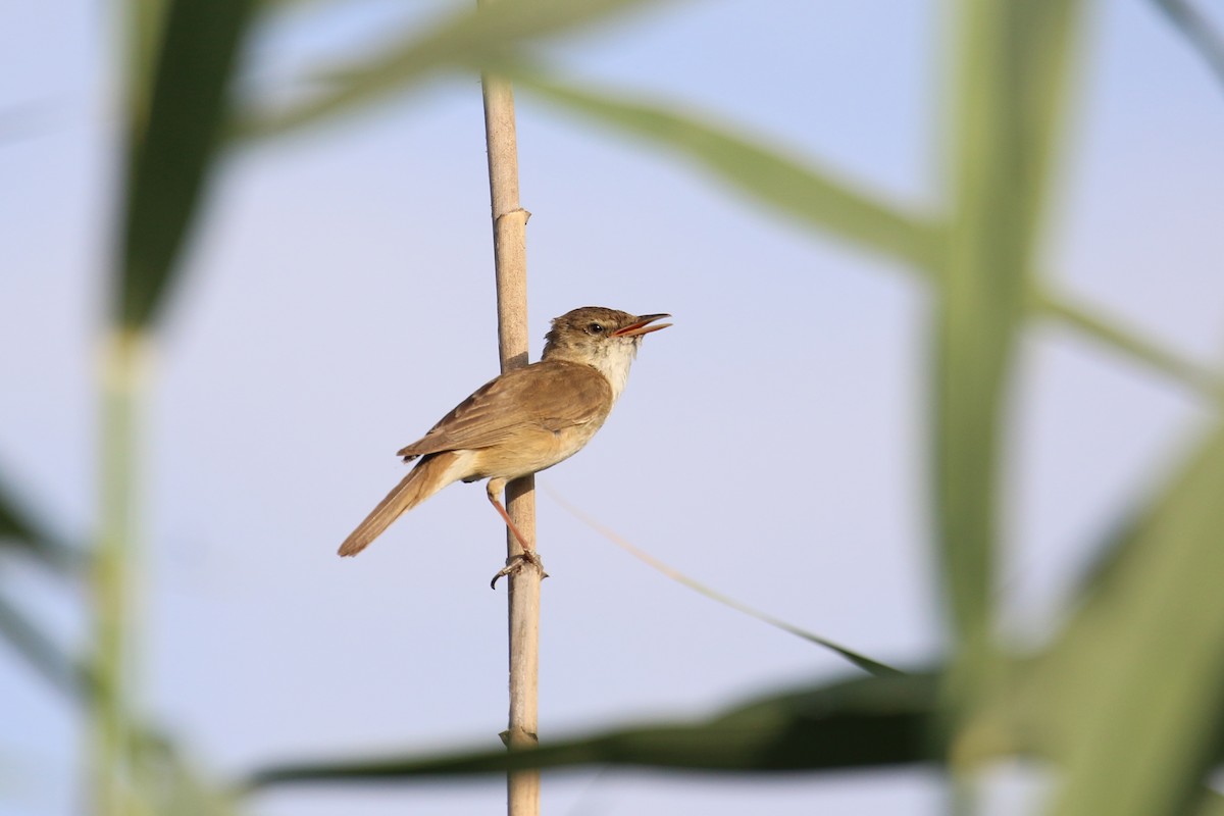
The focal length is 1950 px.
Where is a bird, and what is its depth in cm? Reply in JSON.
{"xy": [520, 416], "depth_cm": 58.5}
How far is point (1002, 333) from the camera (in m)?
0.26
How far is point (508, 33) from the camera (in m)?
0.26
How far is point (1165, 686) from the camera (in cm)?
25.0
